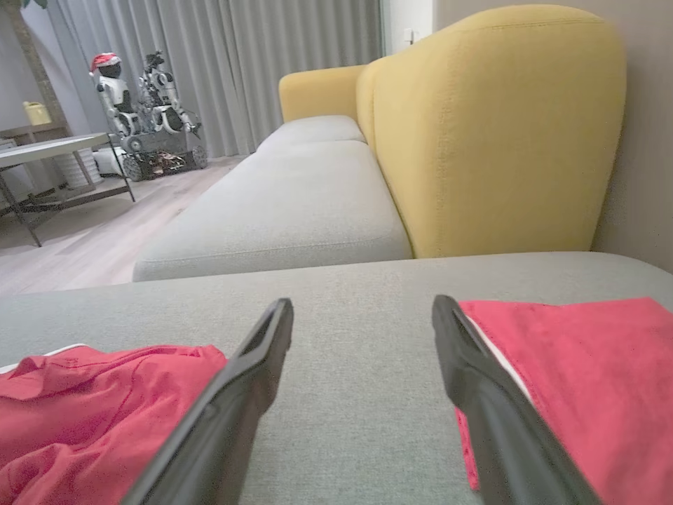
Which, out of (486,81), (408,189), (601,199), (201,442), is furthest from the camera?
(408,189)

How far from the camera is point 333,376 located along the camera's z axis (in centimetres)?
28.3

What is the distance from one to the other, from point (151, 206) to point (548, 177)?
239.3 centimetres

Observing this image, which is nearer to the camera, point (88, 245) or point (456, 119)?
point (456, 119)

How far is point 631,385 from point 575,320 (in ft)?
0.223

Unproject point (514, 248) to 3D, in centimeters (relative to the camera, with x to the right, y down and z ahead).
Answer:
(31.2, -0.7, 59.0)

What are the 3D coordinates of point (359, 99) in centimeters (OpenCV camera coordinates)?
(14.4, -94.4, 221.1)

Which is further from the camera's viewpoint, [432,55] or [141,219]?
[141,219]

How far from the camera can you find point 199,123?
133.11 inches

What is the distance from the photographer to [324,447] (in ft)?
0.755

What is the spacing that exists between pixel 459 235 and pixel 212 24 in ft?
12.252

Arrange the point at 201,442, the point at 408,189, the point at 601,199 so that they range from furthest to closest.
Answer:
the point at 408,189, the point at 601,199, the point at 201,442

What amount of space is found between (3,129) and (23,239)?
125.7 centimetres

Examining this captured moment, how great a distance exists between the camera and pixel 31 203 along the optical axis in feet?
8.269

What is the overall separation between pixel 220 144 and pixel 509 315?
13.056 feet

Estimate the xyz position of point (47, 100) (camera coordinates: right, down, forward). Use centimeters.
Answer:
(-235.5, -123.6, 295.6)

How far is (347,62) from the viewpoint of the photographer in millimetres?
3527

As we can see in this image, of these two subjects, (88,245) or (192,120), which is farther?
(192,120)

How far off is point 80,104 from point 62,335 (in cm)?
415.6

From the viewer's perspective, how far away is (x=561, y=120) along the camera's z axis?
1.640ft

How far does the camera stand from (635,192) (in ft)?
1.693

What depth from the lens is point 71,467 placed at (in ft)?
0.571

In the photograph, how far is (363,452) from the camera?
224 millimetres
